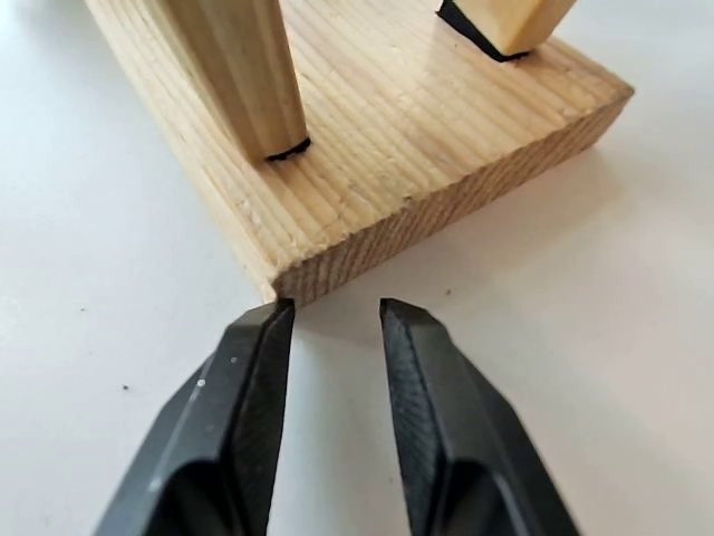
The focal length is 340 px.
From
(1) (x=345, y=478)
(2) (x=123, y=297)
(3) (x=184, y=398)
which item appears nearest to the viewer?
(3) (x=184, y=398)

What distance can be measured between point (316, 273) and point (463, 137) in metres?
0.069

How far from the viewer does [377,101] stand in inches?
4.82

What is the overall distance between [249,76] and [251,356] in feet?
0.222

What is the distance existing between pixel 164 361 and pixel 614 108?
0.190 m

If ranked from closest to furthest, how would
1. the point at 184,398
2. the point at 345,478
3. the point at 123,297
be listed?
1. the point at 184,398
2. the point at 345,478
3. the point at 123,297

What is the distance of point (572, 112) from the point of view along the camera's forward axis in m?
0.124

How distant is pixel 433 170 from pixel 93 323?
118 mm

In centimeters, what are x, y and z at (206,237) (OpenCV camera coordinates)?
(-5.2, -1.8, 12.3)

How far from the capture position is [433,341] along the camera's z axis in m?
0.071

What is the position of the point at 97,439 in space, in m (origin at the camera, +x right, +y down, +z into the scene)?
(-0.070, 0.042, 0.094)

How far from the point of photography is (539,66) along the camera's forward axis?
0.135m

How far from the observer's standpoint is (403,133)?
0.379ft

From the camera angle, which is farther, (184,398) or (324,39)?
(324,39)

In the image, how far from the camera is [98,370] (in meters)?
0.101

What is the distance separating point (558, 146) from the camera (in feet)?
0.437

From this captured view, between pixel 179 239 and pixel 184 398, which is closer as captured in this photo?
pixel 184 398

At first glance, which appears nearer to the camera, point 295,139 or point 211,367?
point 211,367

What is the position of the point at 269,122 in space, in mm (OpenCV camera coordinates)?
(-23, -47, 96)

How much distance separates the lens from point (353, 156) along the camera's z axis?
0.359 feet

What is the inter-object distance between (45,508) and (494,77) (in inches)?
7.84

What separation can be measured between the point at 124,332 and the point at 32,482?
0.045 metres

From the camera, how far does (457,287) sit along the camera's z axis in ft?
0.396
